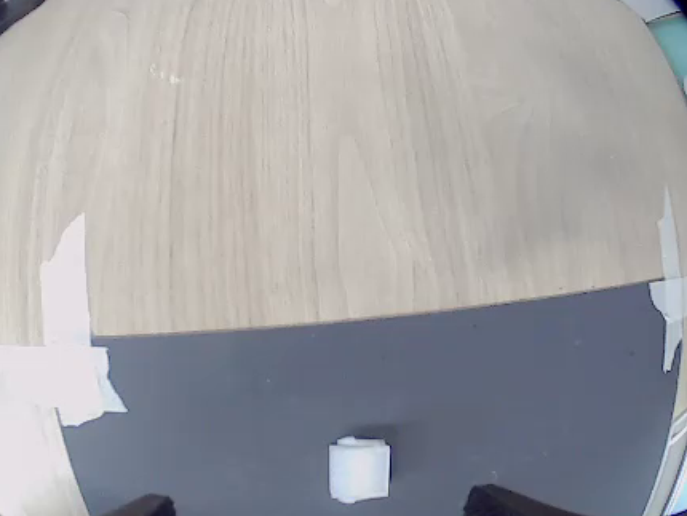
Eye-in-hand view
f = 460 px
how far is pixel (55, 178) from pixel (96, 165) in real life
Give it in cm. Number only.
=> 2.7
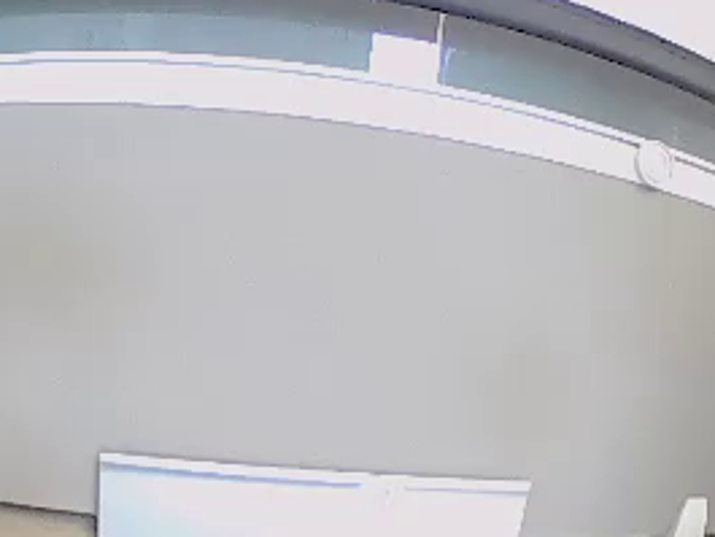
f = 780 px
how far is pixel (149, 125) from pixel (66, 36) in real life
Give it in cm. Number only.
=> 11.5
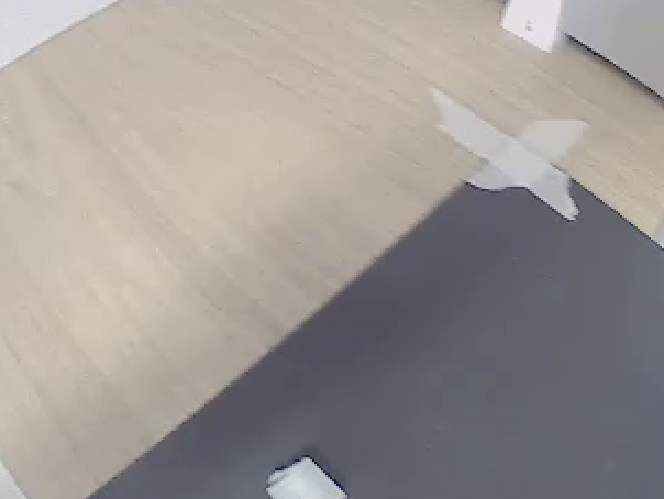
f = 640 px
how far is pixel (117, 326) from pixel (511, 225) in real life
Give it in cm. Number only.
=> 22.1
